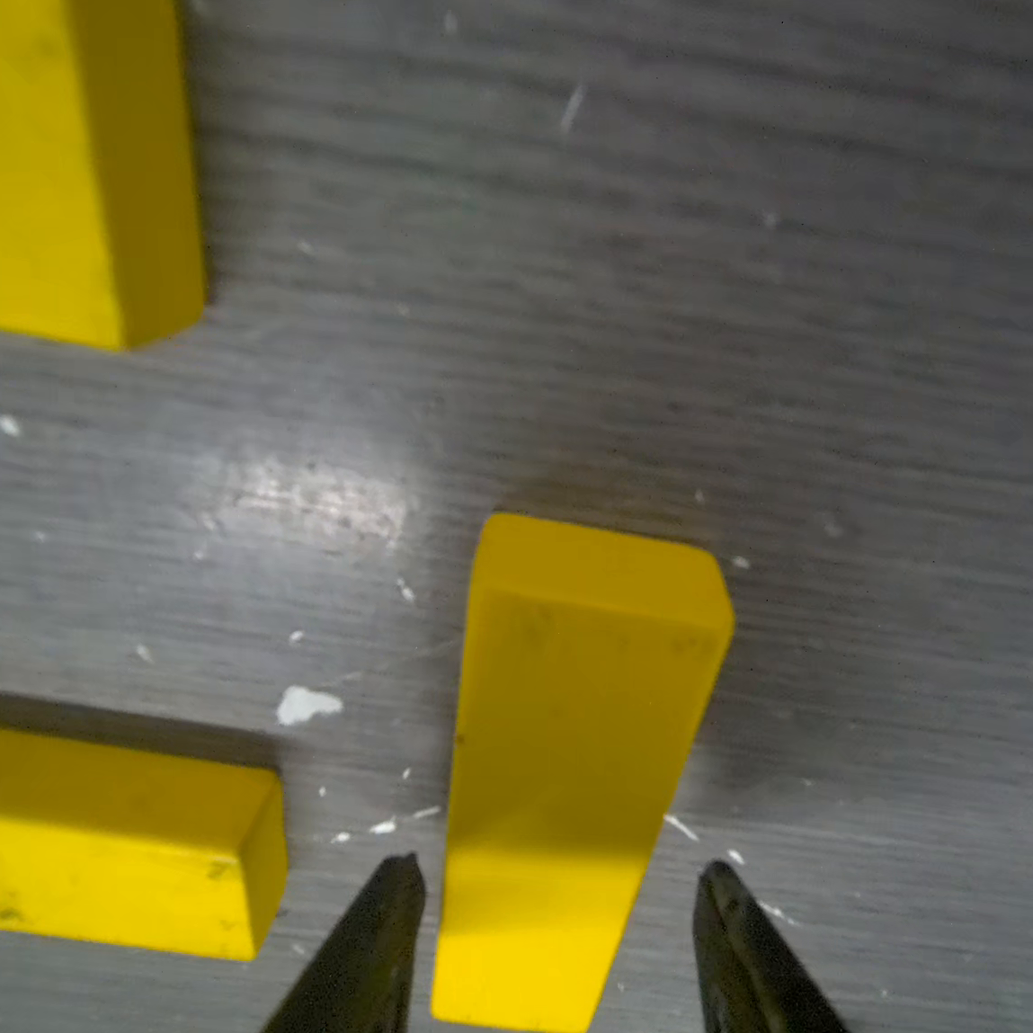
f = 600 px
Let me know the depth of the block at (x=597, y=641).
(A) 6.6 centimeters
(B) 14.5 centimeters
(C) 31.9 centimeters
(A)
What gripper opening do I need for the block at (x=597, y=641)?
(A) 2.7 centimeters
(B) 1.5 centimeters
(A)
